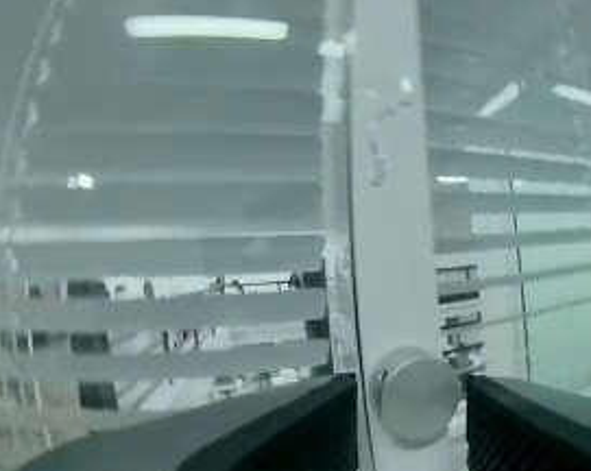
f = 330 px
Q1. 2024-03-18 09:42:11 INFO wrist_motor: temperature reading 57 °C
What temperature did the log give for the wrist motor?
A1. The log gave a wrist motor temperature of 57 °C.

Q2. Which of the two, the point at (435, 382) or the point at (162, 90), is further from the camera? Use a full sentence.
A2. Of the pair the point at (435, 382) and the point at (162, 90), the one farther out is the point at (162, 90).

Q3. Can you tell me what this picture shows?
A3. A gripper's two dark fingers reach towards a round knob on a pale upright post, with glass and horizontal blinds on both sides and reflections of ceiling lights.

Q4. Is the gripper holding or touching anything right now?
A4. The gripper's fingers are on either side of a round knob, but it's unclear whether they are touching it.

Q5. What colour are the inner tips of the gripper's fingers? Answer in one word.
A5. Black

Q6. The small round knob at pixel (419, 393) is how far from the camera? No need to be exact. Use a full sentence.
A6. In camera coordinates, the small round knob at pixel (419, 393) has a depth of 10 cm.

